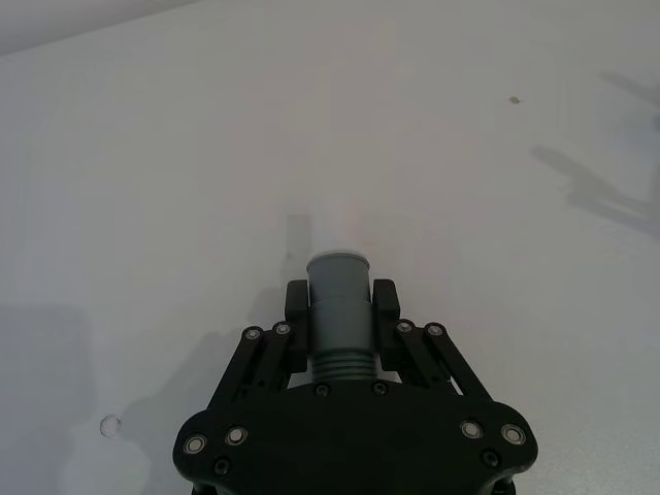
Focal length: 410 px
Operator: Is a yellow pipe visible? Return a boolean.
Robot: false
Operator: What's the z-distance of the pipe from the camera (mm)? Use a full sentence.
Robot: The camera is separated from the pipe by 159 mm.
Operator: Tell me how far into the scene the point at column 630, row 162 sits, measured from the camera. (in mm) Use a full sentence.
Robot: The estimated depth of the point at column 630, row 162 from the camera is 239 mm.
Operator: distance camera the point at column 201, row 393
(in mm) Use a full sentence.
Robot: The point at column 201, row 393 has a depth from the camera of 153 mm.
